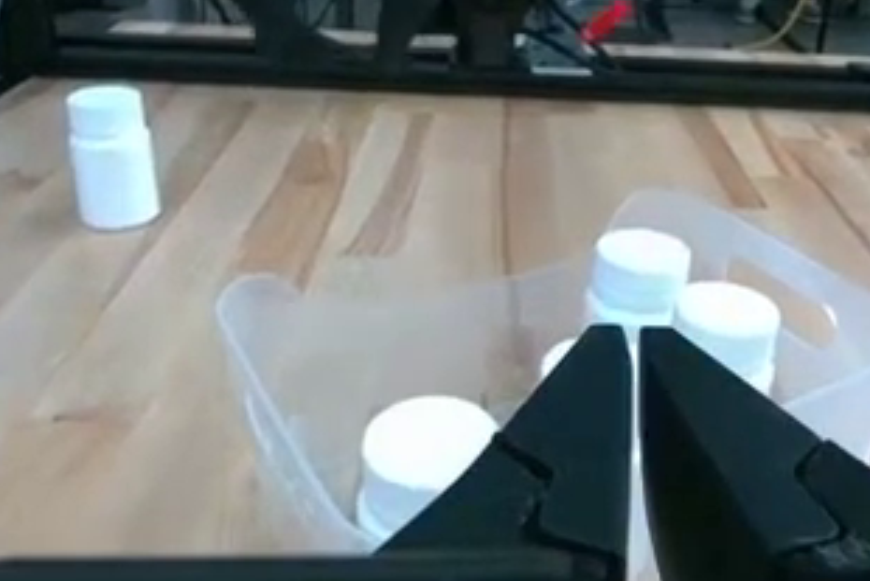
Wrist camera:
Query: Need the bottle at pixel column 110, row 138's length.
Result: 7.7 cm
